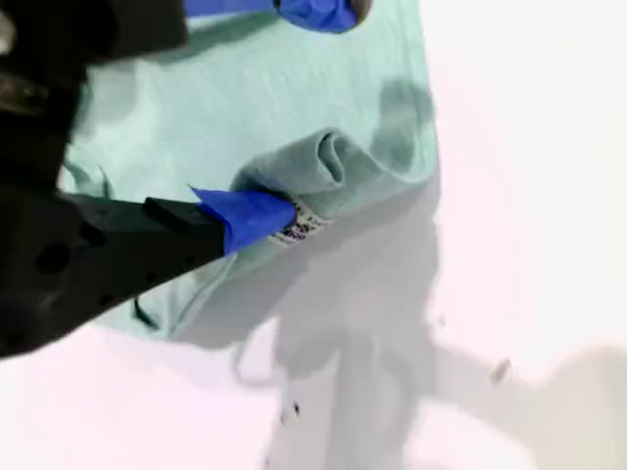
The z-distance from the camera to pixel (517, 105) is 4 inches.
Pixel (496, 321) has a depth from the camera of 5 inches.
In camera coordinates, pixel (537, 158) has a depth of 4 inches.
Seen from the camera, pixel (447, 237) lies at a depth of 5 inches.
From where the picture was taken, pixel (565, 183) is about 4 inches away.
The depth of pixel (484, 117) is 4 inches.
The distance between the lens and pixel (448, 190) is 5 inches.
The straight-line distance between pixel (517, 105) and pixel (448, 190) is 1 inch.
